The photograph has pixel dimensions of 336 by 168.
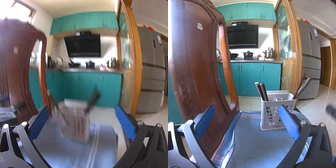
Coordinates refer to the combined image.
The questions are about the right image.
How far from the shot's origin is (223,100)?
0.255m

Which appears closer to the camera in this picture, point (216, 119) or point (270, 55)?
point (216, 119)

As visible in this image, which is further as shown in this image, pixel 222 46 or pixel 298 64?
pixel 298 64

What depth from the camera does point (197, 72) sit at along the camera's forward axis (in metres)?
0.152

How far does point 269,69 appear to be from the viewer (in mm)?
1495

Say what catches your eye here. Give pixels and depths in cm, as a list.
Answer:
- white perforated plastic utensil caddy (274, 109): 26.6 cm
- blue striped cloth (256, 139): 25.3 cm

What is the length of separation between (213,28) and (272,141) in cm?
47.7

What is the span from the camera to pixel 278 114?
27.1cm

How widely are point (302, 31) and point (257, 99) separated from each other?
1.760 meters

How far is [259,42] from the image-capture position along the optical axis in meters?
1.821

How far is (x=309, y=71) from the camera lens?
1.307 meters

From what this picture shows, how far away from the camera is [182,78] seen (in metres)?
0.107

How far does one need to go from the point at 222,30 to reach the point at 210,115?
0.369m

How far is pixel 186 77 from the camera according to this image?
0.117 metres

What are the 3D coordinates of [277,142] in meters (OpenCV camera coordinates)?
(0.102, 0.221, 0.229)

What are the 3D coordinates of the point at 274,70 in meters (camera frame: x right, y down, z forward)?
(0.442, -0.261, 1.496)

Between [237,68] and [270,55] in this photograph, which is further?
[270,55]

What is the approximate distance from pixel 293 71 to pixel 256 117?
3.112ft
